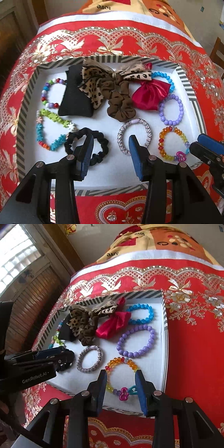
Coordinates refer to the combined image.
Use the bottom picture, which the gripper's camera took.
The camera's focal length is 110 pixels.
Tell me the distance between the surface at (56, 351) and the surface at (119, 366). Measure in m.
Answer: 0.130 meters
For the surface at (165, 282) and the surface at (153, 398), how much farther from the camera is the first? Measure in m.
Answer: 0.181 meters
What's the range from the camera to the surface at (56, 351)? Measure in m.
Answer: 0.197 meters
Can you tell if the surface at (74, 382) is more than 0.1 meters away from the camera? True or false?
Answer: True
